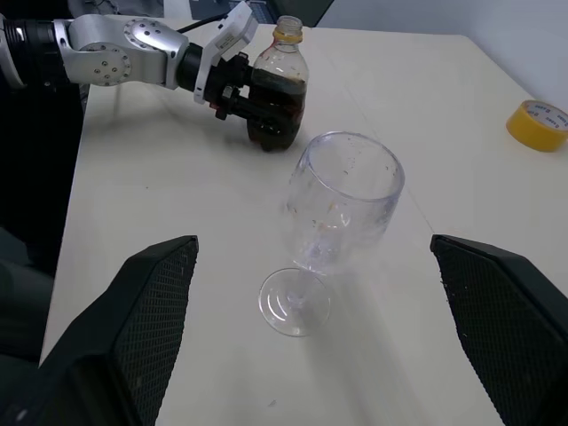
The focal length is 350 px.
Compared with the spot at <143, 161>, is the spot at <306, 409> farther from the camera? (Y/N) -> N
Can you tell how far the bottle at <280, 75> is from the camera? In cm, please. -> approx. 37.7 centimetres
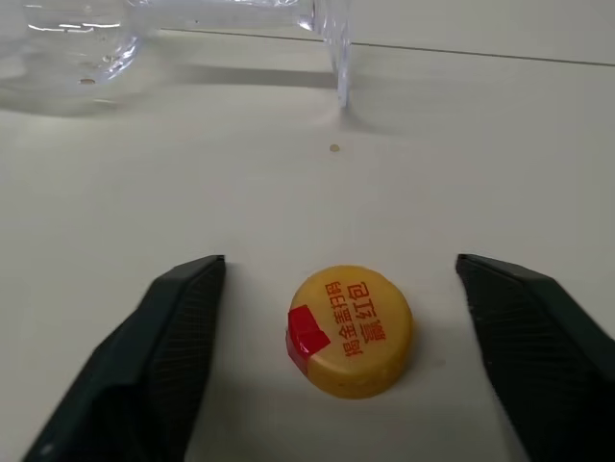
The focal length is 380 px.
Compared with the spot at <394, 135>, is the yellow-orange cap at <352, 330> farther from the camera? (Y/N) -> N
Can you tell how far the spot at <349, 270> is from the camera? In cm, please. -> approx. 9.7 centimetres
